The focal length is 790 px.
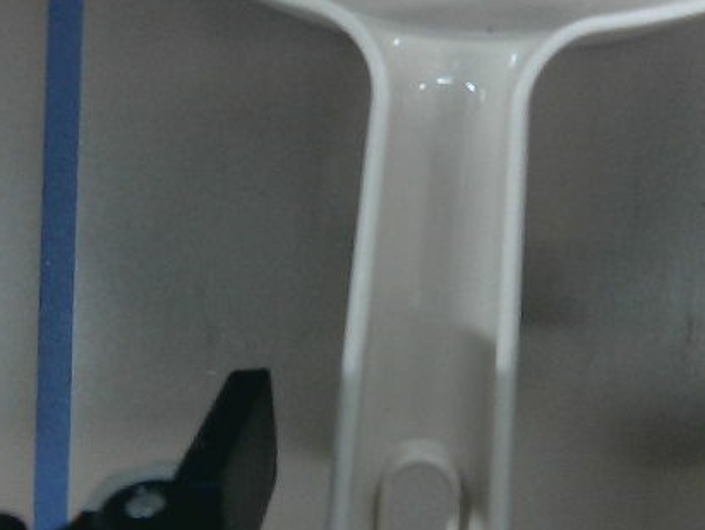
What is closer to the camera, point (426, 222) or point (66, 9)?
point (426, 222)

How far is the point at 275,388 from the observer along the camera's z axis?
22.2 cm

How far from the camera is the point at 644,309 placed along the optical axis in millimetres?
210

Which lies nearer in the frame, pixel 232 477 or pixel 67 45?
pixel 232 477

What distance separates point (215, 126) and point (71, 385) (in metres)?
0.082

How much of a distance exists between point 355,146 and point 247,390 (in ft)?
0.342

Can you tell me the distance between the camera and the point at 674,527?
8.17 inches

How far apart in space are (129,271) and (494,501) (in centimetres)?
12.5

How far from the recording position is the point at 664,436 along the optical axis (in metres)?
0.208

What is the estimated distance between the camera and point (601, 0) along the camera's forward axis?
0.206 metres

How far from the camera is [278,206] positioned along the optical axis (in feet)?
0.733

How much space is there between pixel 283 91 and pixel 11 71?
3.09 inches

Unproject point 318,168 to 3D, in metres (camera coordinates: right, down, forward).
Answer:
(-0.009, -0.027, 0.222)

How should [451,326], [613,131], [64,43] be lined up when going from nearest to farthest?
[451,326] < [613,131] < [64,43]

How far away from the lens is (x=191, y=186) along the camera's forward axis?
227 mm

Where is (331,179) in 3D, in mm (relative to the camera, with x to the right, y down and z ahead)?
(-6, -24, 222)

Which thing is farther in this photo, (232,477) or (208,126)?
(208,126)

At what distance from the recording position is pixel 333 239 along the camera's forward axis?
22.1cm

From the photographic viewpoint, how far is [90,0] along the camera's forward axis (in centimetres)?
23.1

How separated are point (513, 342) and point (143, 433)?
11.6 cm

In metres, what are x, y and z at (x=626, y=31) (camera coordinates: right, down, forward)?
(0.066, -0.057, 0.185)

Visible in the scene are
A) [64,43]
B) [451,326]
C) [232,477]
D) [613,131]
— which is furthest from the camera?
[64,43]

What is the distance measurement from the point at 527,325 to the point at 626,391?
0.032 m
